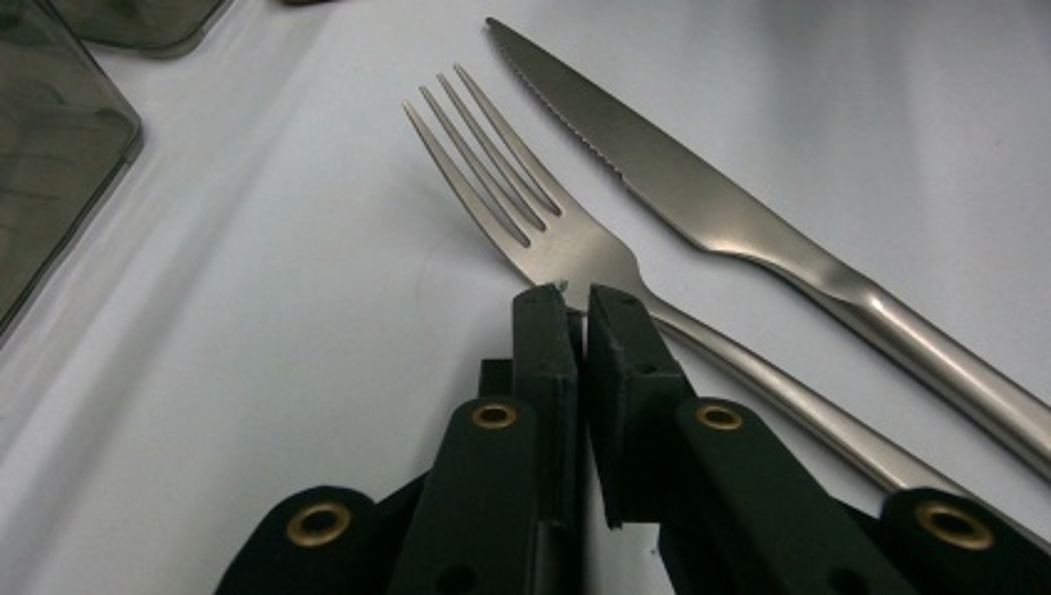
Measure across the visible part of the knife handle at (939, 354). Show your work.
True size ≈ 1.1 cm
Opposite edges: (920, 381), (951, 340)
Size in the image = √((951 − 920)² + (381 − 340)²) = 51 px
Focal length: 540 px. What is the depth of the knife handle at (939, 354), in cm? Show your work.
Distance = focal length × true size / size in the image = 540 × 1.1 / 51 = 11.6 cm
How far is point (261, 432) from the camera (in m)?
0.106
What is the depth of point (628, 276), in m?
0.123
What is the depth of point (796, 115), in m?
0.151
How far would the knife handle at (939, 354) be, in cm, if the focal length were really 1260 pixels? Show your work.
Distance = focal length × true size / size in the image = 1260 × 1.1 / 51 = 27.2 cm
